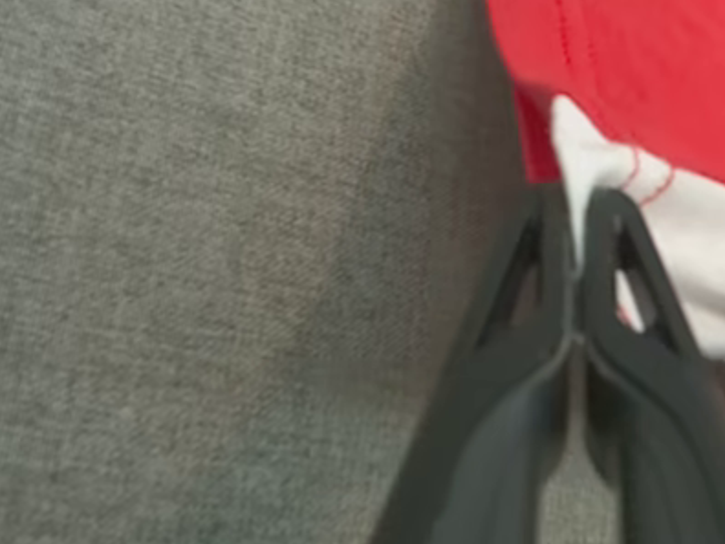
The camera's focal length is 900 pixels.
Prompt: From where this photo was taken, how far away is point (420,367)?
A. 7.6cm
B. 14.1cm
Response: B.

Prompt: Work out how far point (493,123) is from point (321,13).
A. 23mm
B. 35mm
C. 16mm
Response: B.

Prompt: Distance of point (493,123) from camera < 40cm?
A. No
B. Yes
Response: B.

